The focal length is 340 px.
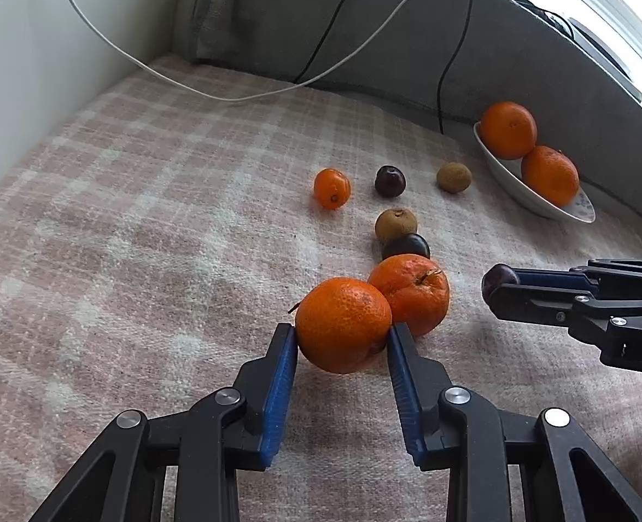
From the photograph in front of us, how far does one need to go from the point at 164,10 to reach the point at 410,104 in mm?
311

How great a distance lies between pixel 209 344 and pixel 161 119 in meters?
0.190

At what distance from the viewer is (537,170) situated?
28.7cm

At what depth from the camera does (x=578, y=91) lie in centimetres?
30.7

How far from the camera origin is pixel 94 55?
0.645ft

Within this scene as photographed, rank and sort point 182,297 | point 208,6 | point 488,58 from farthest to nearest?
point 488,58
point 208,6
point 182,297

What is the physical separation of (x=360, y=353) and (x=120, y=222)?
0.136m

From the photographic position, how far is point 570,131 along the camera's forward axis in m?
0.352

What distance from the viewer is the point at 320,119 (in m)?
0.290

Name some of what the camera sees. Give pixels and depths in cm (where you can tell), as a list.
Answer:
- grey cushion (327, 8): 28.9 cm
- brown kiwi (395, 224): 19.0 cm
- pink checked blanket (129, 210): 16.2 cm
- small mandarin (332, 189): 20.2 cm
- white dish (567, 210)

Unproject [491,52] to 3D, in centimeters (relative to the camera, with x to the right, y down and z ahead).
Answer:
(19.5, -24.2, 29.9)

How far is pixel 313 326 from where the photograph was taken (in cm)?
11.1

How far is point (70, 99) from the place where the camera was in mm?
192

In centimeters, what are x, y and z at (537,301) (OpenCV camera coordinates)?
(10.4, 2.1, 13.7)

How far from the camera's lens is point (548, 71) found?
0.986 ft

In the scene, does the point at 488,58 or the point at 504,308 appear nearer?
the point at 504,308

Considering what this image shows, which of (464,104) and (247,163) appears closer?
(247,163)

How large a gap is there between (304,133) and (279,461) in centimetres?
23.9
